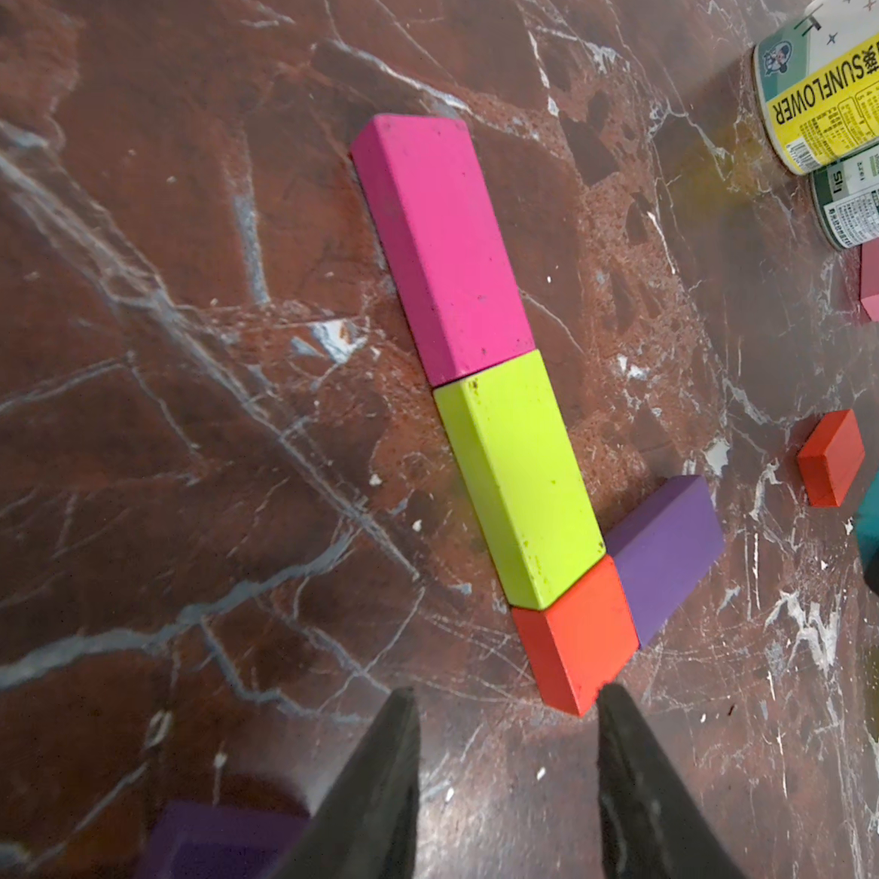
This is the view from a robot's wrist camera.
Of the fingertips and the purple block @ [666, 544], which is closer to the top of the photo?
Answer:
the purple block @ [666, 544]
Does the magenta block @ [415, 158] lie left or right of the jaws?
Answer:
left
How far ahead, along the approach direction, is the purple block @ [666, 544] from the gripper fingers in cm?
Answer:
about 7.1 cm
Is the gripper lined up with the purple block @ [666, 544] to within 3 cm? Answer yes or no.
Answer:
no
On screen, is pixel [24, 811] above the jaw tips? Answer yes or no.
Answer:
no
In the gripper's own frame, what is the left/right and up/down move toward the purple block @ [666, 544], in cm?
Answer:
5.2 cm to the right, then 2.1 cm down
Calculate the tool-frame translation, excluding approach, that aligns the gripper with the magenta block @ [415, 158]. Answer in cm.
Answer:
2.3 cm to the left, then 8.7 cm up
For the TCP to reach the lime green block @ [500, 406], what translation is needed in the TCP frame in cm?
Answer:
0.2 cm to the left, then 3.4 cm up, then 5.6 cm forward
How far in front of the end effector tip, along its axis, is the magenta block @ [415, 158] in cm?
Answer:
about 7.4 cm
